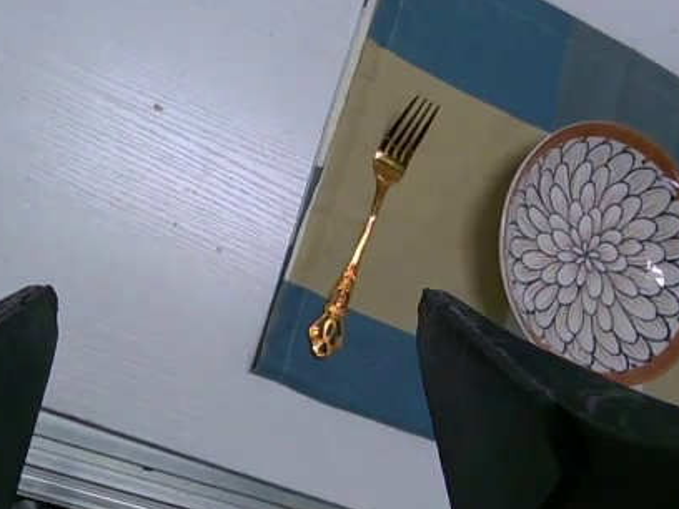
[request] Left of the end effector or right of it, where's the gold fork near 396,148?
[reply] right
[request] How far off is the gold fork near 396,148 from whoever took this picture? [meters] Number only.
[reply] 0.490
